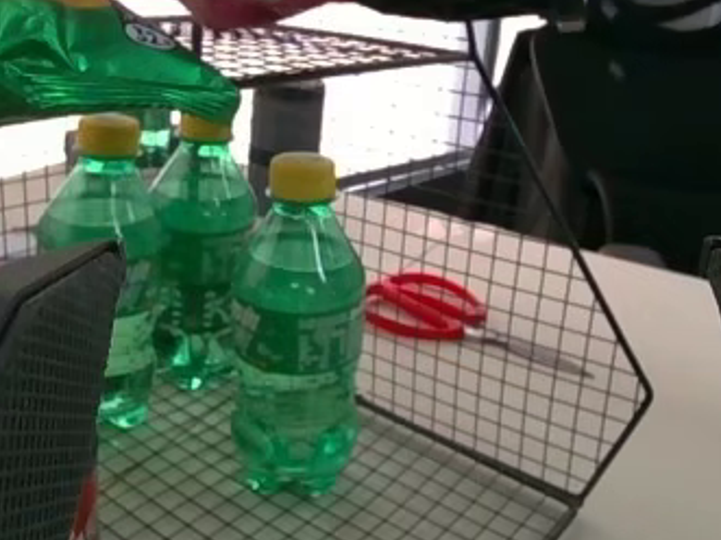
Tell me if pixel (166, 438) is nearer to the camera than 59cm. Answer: Yes.
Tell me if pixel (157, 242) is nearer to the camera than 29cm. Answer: No.
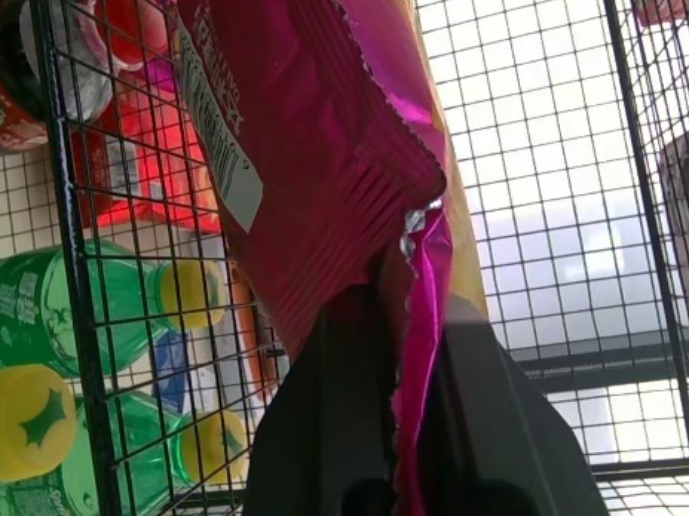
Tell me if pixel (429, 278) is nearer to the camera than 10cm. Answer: Yes.
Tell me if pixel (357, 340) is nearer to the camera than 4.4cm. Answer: No.
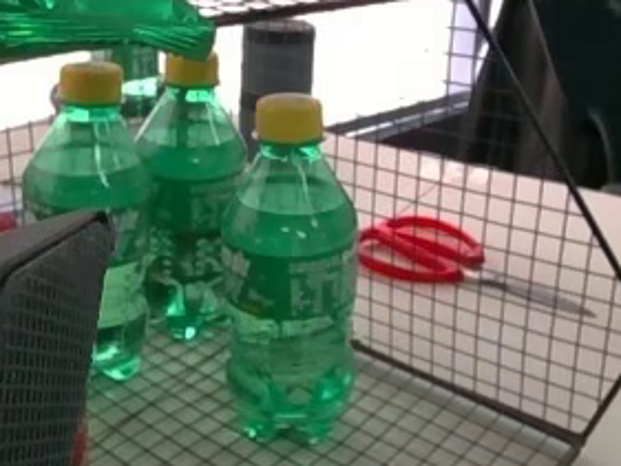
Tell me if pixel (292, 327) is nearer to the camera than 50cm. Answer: Yes.
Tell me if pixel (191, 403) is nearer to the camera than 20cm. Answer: No.
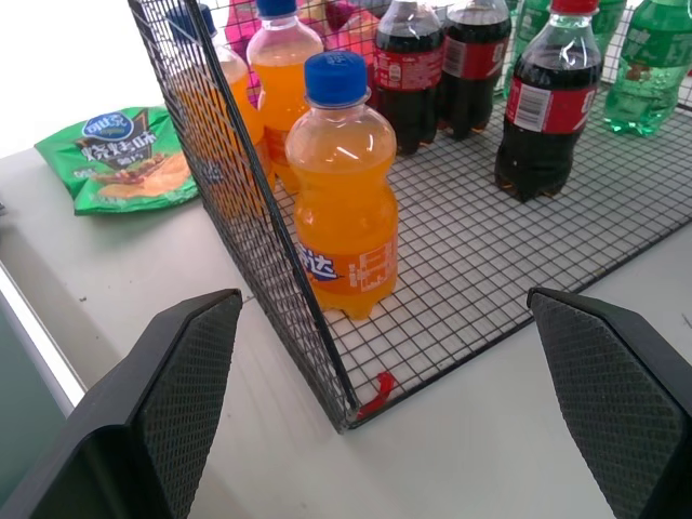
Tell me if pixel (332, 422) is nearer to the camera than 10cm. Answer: No.
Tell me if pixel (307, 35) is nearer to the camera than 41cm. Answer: Yes.
